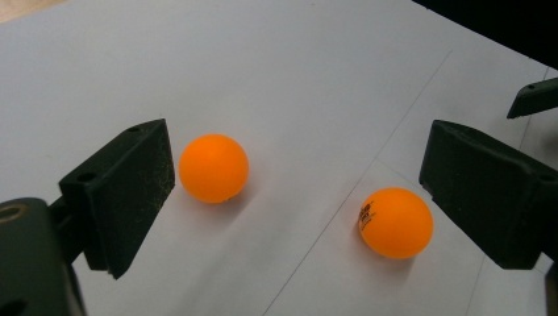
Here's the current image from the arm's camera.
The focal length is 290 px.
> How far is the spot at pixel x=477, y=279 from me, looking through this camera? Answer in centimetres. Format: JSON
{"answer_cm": 17.6}
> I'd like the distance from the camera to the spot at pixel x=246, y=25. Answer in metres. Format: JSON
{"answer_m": 0.276}
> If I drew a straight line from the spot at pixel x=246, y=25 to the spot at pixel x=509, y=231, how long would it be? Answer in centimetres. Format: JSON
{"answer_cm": 26.9}
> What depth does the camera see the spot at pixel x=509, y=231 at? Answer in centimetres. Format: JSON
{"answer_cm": 6.6}
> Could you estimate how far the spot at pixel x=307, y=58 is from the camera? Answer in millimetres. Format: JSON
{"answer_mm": 264}
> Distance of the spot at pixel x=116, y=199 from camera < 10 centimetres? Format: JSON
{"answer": true}
